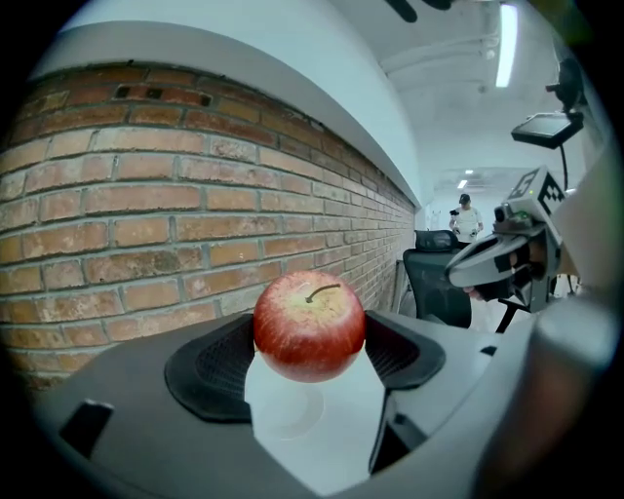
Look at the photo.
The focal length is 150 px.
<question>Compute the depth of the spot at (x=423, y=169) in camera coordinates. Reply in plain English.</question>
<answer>It's 2.228 m away.</answer>
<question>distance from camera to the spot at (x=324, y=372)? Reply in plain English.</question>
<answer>Its depth is about 0.065 m.</answer>
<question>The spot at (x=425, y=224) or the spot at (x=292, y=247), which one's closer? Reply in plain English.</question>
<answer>The spot at (x=292, y=247) sits closer.</answer>
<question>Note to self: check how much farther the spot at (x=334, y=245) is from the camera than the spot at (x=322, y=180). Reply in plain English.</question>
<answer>About 0.072 m.</answer>
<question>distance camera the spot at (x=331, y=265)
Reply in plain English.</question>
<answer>0.535 m from the camera.</answer>
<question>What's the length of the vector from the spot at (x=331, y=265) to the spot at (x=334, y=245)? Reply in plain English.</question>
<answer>Roughly 0.078 m.</answer>
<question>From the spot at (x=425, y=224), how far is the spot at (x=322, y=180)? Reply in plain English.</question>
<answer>About 2.852 m apart.</answer>
